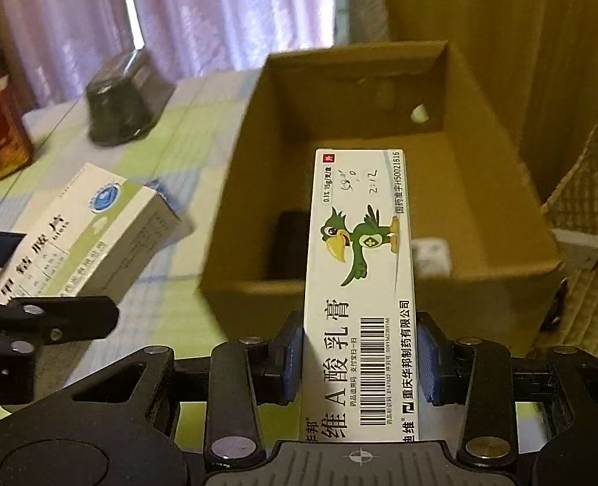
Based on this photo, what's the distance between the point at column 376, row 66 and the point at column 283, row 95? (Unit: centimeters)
approximately 11.6 centimeters
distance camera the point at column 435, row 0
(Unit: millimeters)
approximately 626 millimeters
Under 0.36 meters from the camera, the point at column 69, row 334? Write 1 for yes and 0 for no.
1
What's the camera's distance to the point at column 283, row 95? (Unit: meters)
approximately 0.500 meters
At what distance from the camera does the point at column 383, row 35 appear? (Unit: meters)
approximately 0.553 meters
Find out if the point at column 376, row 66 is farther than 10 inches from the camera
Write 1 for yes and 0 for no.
1
